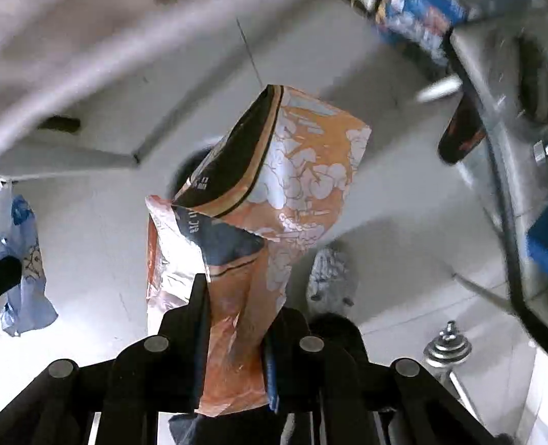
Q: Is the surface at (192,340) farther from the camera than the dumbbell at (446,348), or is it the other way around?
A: The dumbbell at (446,348).
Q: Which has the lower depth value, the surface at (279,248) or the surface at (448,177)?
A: The surface at (279,248).
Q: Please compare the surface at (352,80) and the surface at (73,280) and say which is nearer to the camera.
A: The surface at (352,80).
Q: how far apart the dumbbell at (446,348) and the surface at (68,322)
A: Approx. 48.7 inches.
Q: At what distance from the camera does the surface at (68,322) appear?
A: Approx. 37.5 inches.
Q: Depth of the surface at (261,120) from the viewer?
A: Approx. 4.0 inches.
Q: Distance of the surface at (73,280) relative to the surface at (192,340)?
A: Approx. 42.7 inches.
